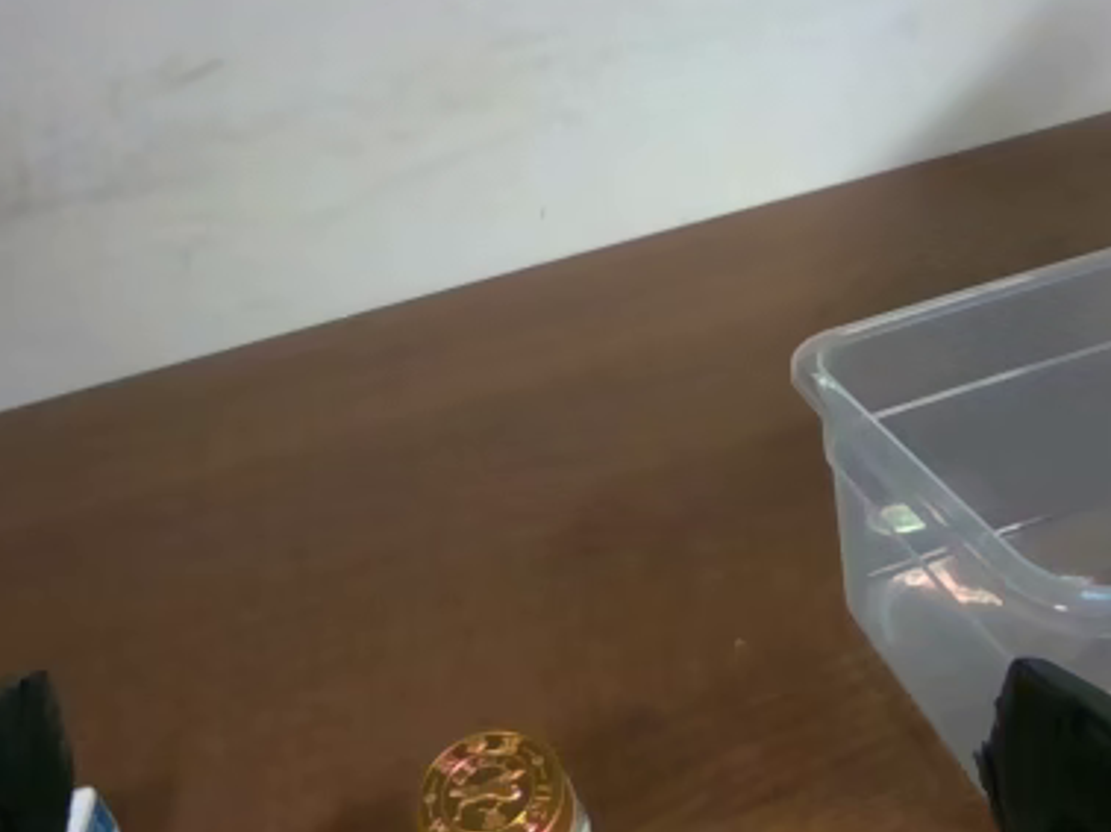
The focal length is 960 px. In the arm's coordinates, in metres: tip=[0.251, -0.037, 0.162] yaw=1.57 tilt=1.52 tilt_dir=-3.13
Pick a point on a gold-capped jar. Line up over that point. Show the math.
Gold-capped jar: pixel (501, 824)
Going straight down, the gripper lands: below the image
Gap right in the image ≈ -0.030 m
Gap up in the image ≈ 0.076 m
Image right, in the arm's axes = (cos(yaw), sin(yaw)) = (cos(1.57), sin(1.57)) = (0.001, 1.000)
Image up, in the arm's axes = (-sin(yaw), cos(yaw)) = (-1.000, 0.001)
Move = gap right × image right + gap up × image up = -0.030 × (0.001, 1.000) + 0.076 × (-1.000, 0.001) = (-0.076, -0.030) m
New position = tip + move = (0.251, -0.037) + (-0.076, -0.030) = (0.175, -0.067) m
Length of the move = √((-0.076)² + (-0.030)²) = 0.082 m
Already lined up (within 0.02 m)? 0.082 ≥ 0.02, so no
